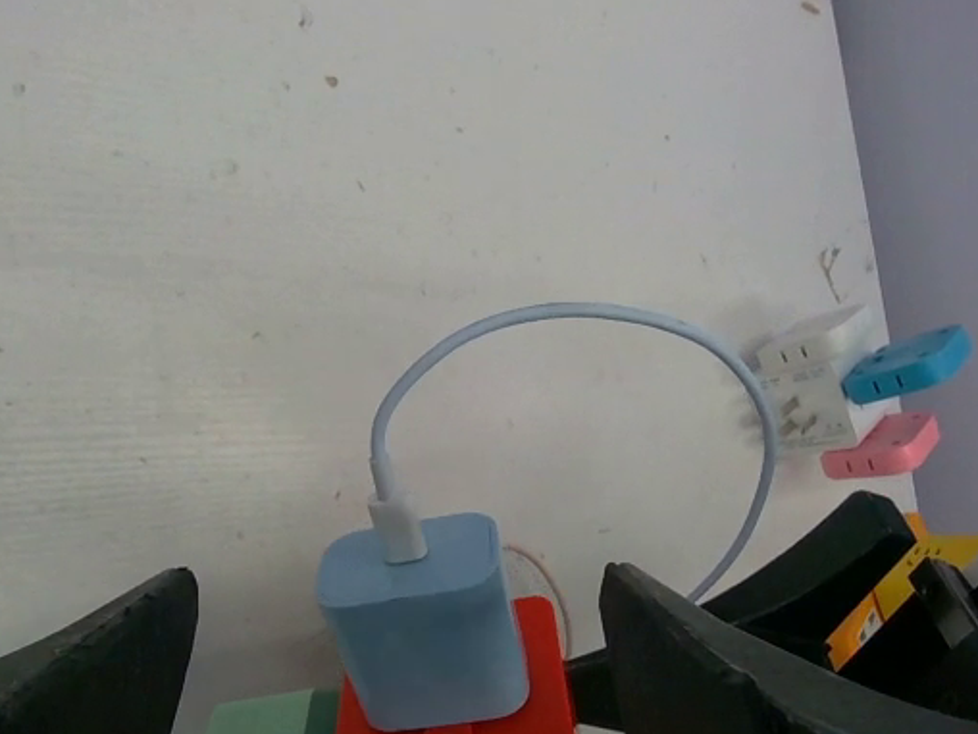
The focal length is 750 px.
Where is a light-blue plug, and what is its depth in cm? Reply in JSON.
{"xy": [426, 630], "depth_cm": 16.0}
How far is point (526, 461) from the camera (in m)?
0.37
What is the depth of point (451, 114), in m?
0.37
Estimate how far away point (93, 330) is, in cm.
25.5
